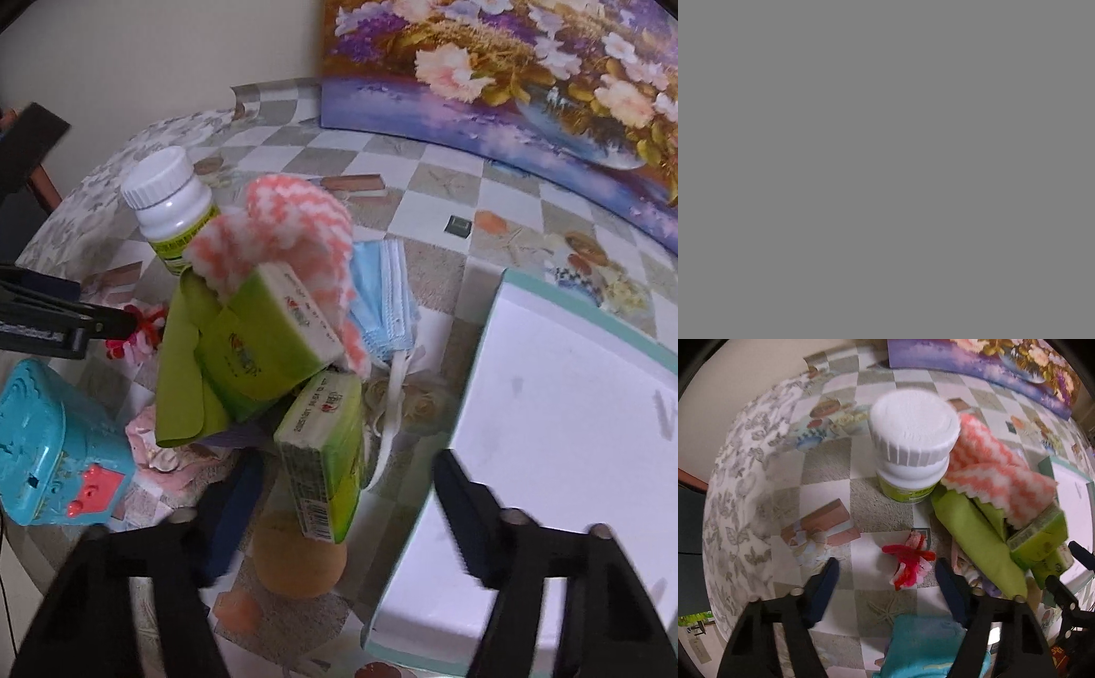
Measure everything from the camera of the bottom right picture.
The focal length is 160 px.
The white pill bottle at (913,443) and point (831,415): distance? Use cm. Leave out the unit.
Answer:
19.9
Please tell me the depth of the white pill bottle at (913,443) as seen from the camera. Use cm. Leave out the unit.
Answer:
6.8
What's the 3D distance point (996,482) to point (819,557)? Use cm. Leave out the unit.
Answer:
18.5
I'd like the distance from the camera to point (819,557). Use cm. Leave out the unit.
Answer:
16.6
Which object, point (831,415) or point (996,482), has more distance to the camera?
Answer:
point (831,415)
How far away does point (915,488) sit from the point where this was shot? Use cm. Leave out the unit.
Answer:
10.7
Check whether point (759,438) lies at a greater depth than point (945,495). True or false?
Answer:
True.
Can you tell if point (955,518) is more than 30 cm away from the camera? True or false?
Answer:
False.
